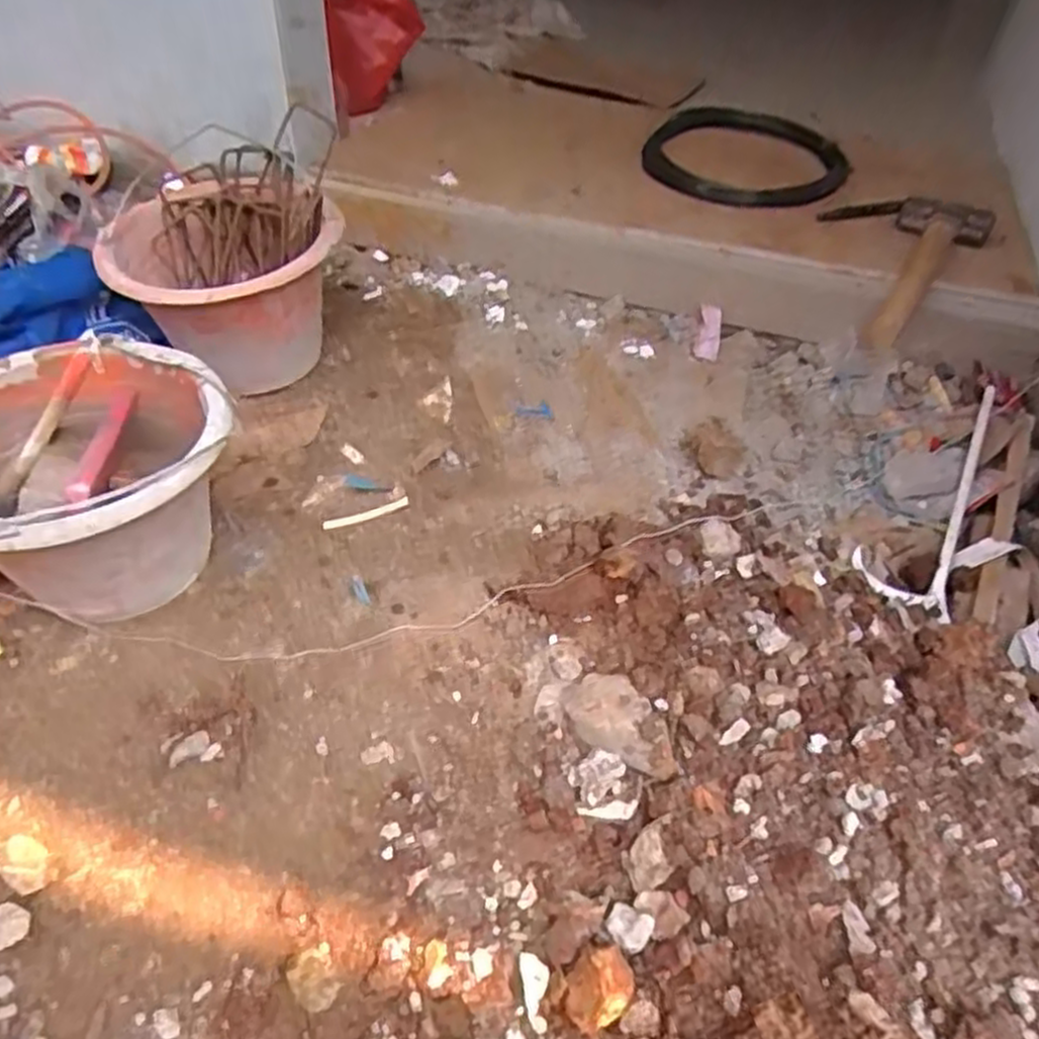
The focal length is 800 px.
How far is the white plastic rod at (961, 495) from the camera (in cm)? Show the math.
Opposite edges: (989, 384), (941, 622)
Actual span across the view: about 24.7 cm
Apparent span = sqrt((989 - 941)^2 + (622 - 384)^2) = 243 px
Depth = focal length * actual span / apparent span = 800 * 24.7 / 243 = 81.3 cm
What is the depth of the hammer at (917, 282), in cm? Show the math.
Opposite edges: (979, 209), (858, 347)
Actual span across the view: about 23.2 cm
Apparent span = sqrt((979 - 858)^2 + (347 - 209)^2) = 184 px
Depth = focal length * actual span / apparent span = 800 * 23.2 / 184 = 100.9 cm
